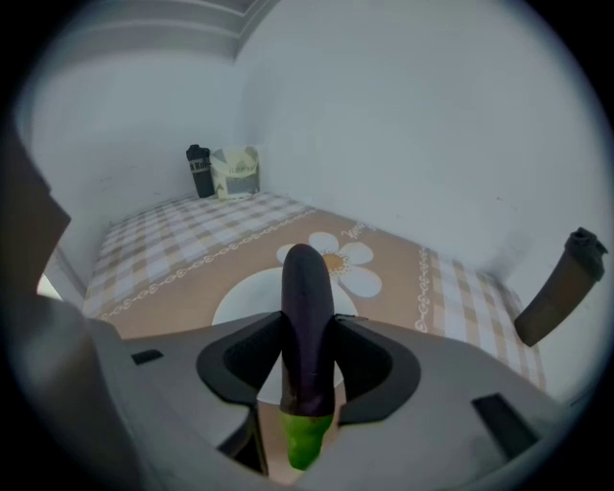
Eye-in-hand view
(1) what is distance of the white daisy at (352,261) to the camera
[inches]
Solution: About 9.8 in.
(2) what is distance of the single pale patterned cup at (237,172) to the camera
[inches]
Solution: About 18.2 in.
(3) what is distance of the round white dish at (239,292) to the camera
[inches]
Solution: About 6.4 in.
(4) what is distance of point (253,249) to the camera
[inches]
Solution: About 10.2 in.
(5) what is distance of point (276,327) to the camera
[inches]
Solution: About 3.7 in.
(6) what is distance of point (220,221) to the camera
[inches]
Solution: About 13.9 in.
